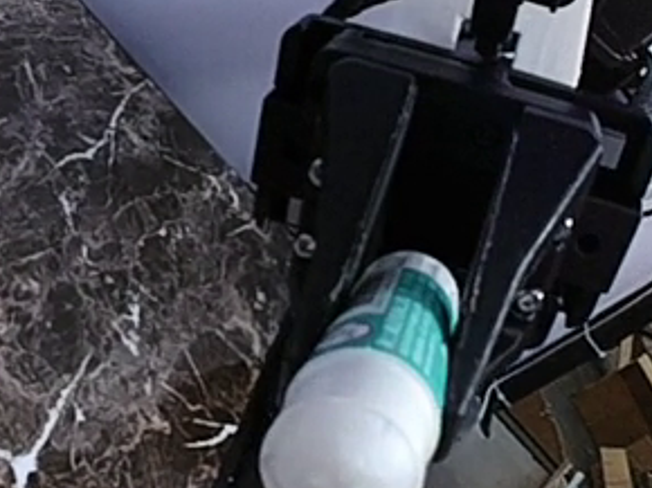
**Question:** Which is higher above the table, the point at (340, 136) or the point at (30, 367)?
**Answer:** the point at (340, 136)

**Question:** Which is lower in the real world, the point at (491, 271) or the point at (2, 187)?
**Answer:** the point at (2, 187)

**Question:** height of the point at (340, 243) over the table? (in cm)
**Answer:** approximately 28.8 centimetres

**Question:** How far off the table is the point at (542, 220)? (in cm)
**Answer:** approximately 31.6 centimetres

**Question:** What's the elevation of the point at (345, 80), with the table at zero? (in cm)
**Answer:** approximately 29.6 centimetres

